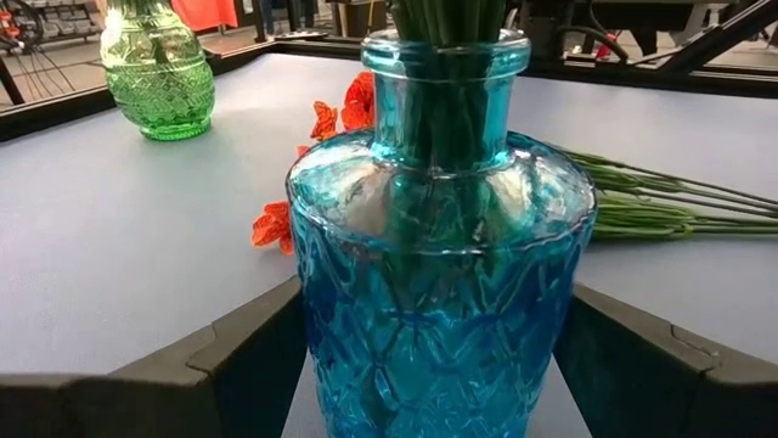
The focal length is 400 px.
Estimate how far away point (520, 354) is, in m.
0.08
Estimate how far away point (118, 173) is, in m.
0.26
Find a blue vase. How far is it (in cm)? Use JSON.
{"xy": [444, 207], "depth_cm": 6.9}
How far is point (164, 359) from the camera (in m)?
0.06
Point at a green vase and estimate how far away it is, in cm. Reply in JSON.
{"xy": [158, 71], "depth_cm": 27.5}
